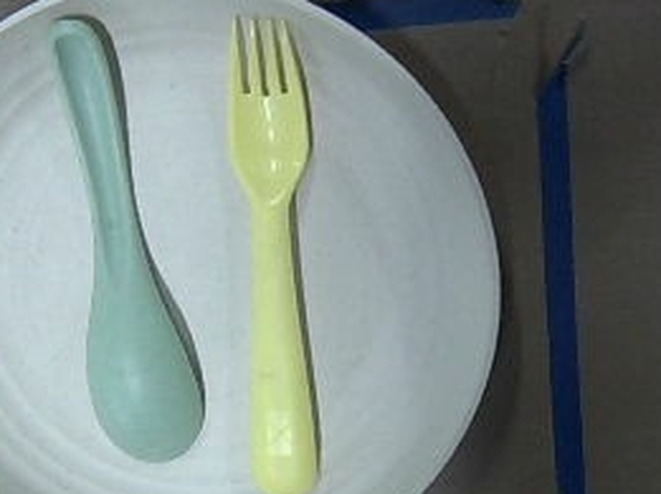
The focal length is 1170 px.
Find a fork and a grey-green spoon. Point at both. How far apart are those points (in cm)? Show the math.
Fork: pixel (267, 135), depth ≈ 35.7 cm
Grey-green spoon: pixel (138, 355), depth ≈ 37.2 cm
Gap across the image ≈ 8.0 cm
Depth gap = 37.2 - 35.7 = 1.5 cm
Total distance = √(gap across the image² + depth gap²) = √(8.0² + 1.5²) = 8.1 cm
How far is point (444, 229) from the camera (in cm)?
37.4
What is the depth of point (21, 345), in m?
0.376
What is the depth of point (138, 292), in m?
0.369
